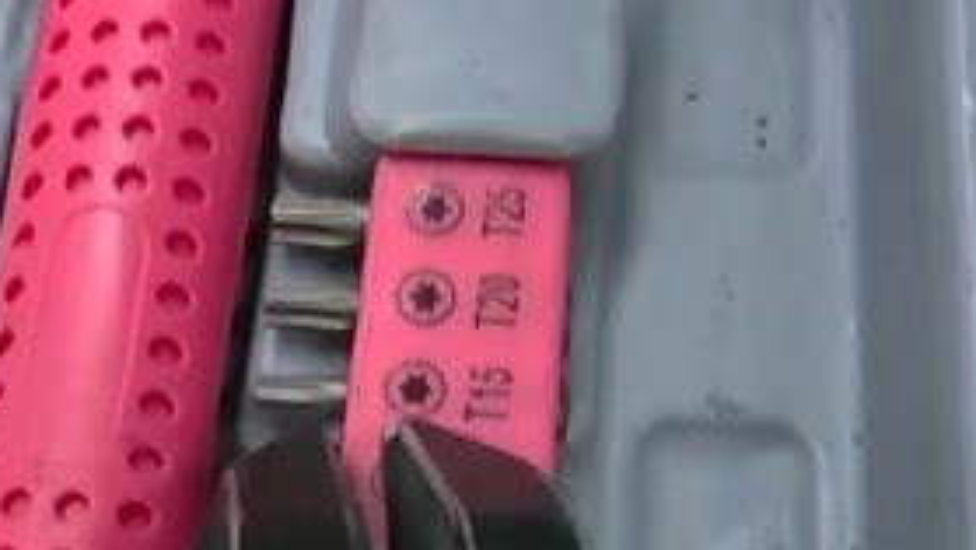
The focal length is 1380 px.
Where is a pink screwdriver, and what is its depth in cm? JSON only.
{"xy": [85, 467], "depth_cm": 10.1}
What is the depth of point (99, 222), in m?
0.108
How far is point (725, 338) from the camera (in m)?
0.114
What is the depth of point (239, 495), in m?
0.092
